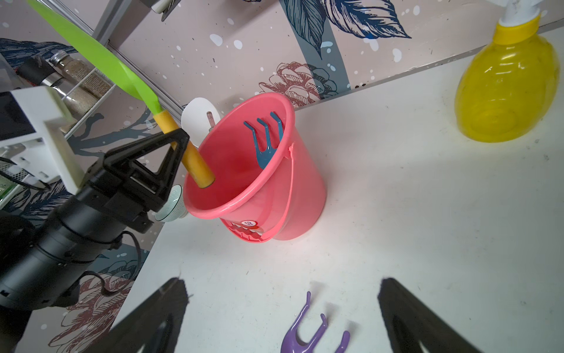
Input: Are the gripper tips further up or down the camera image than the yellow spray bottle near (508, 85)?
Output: down
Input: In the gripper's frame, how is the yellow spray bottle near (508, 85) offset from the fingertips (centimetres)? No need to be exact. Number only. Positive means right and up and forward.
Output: (25, 7, 18)
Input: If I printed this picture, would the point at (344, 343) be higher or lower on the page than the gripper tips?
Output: lower
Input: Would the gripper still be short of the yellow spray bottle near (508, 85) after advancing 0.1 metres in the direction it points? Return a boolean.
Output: true
